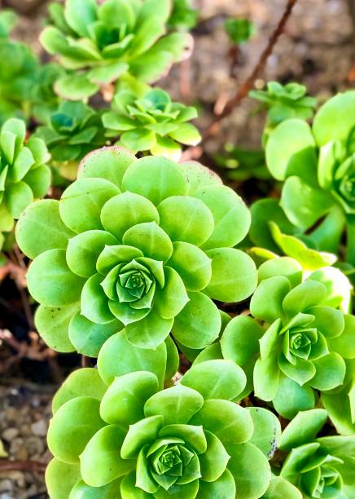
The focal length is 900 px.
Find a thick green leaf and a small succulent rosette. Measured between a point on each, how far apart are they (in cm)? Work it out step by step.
Thick green leaf: at (129, 359), depth ≈ 41.9 cm
Small succulent rosette: at (135, 253), depth ≈ 42.2 cm
Offset in the image plane ≈ 4.9 cm
Depth offset = 42.2 - 41.9 = 0.3 cm
Distance = sqrt(offset in the image plane^2 + depth offset^2) = sqrt(4.9^2 + 0.3^2) = 4.9 cm
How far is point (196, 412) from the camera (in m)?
0.41
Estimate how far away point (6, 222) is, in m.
0.48
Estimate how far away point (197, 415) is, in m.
0.41
